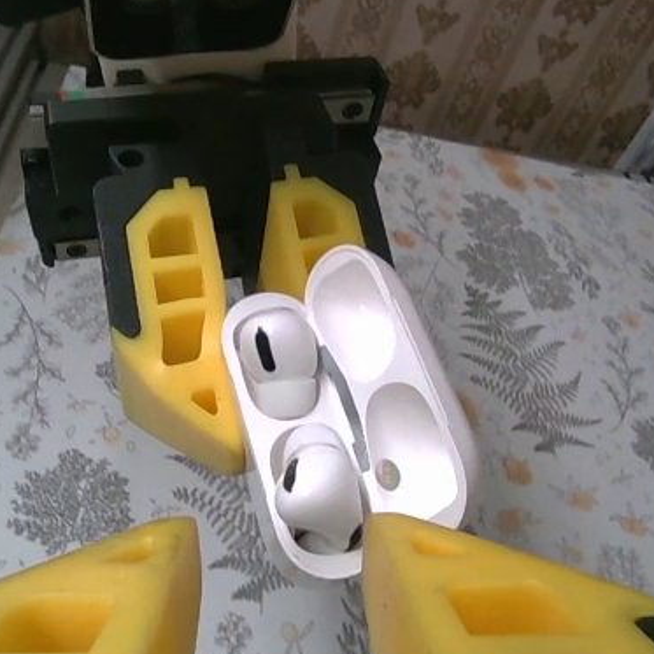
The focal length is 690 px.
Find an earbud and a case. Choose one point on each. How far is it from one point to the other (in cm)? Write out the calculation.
Earbud: pixel (279, 362), depth ~ 13.4 cm
Case: pixel (388, 402), depth ~ 12.8 cm
Gap in the image plane ~ 2.1 cm
Depth gap = 13.4 - 12.8 = 0.6 cm
Total distance = sqrt(gap in the image plane**2 + depth gap**2) = sqrt(2.1**2 + 0.6**2) = 2.2 cm
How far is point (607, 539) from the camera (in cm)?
42.0
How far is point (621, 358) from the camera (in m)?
0.54
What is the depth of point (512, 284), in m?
0.58
